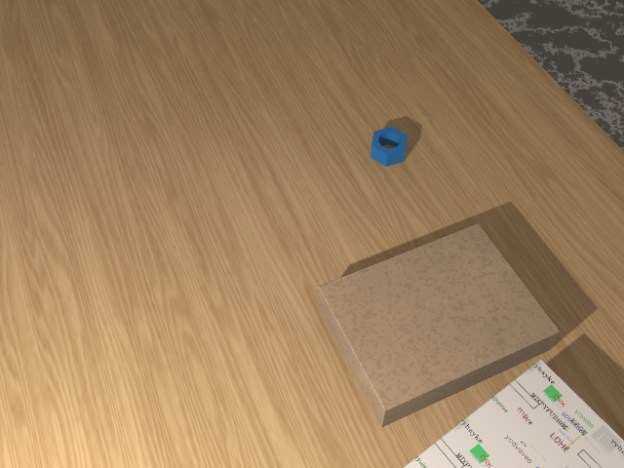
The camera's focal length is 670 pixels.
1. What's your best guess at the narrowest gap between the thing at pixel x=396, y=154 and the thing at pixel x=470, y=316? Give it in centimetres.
13 cm
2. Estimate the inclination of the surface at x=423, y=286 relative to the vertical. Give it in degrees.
90 degrees
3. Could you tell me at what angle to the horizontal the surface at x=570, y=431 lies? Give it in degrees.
0 degrees
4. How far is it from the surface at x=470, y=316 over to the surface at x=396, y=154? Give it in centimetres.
22 cm
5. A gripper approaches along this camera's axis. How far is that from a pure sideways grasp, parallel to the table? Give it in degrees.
54 degrees
